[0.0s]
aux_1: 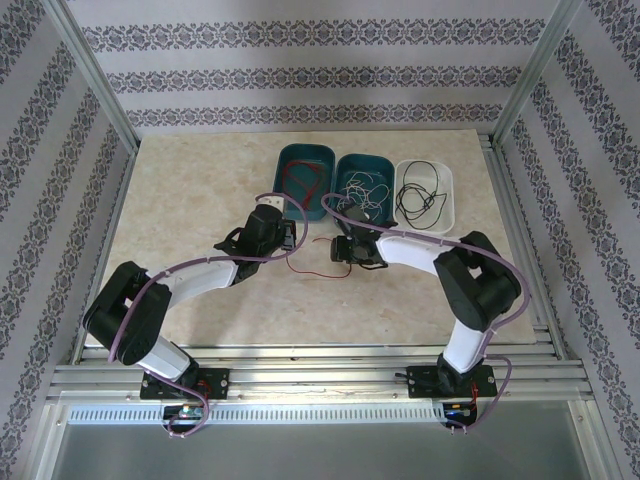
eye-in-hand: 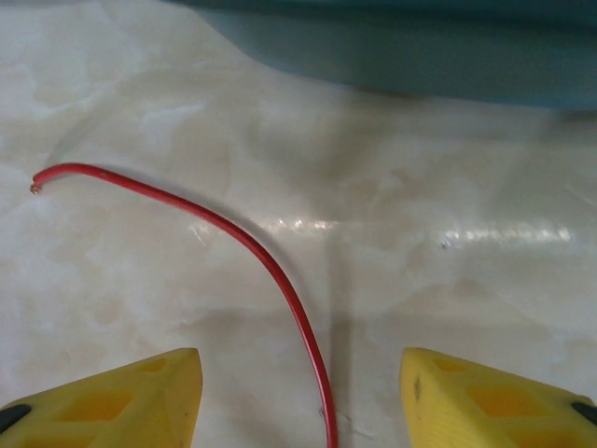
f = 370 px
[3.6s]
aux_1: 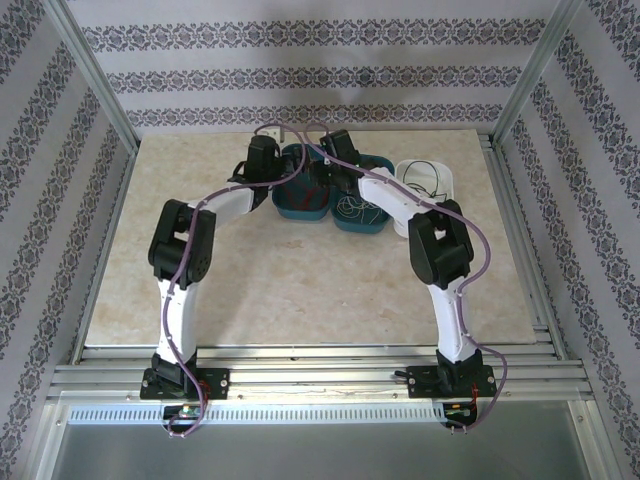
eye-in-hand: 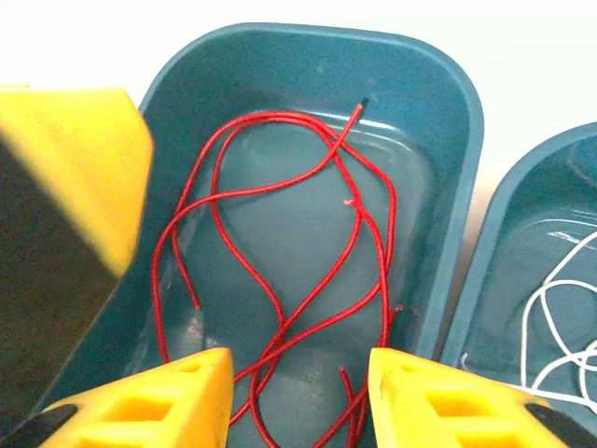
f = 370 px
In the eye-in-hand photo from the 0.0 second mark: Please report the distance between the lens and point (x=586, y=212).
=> Depth: 9.2cm.
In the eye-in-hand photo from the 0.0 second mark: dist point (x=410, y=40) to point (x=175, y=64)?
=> Somewhere around 6.8cm.
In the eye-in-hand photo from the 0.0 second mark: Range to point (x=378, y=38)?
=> The depth is 9.7cm.
